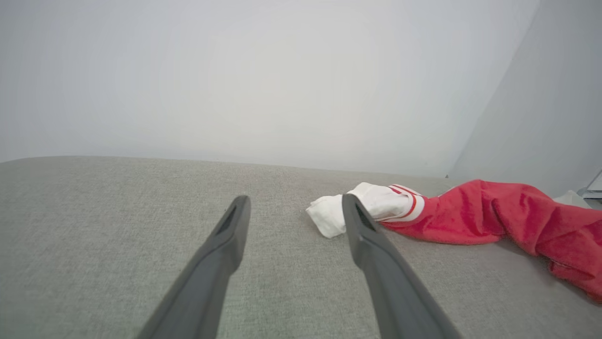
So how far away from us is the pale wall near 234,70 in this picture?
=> About 40.1cm from the camera.
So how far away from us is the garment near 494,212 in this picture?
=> About 27.3cm from the camera.
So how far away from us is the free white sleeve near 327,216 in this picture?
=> About 23.5cm from the camera.
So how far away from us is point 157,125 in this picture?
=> About 42.2cm from the camera.
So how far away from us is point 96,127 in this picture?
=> About 40.0cm from the camera.
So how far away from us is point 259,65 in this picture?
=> About 40.5cm from the camera.
